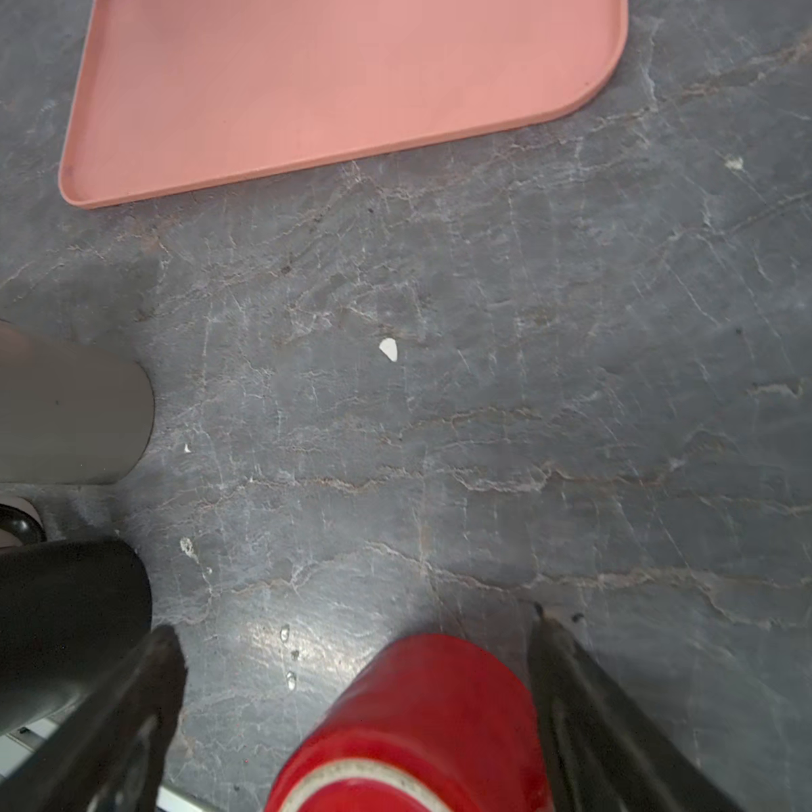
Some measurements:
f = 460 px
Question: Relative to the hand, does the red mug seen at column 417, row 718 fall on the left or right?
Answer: The red mug seen at column 417, row 718? right.

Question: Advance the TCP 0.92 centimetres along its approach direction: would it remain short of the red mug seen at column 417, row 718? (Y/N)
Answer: Y

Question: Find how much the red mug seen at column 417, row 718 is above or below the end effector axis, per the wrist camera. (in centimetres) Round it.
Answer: Offset is 6 centimetres down.

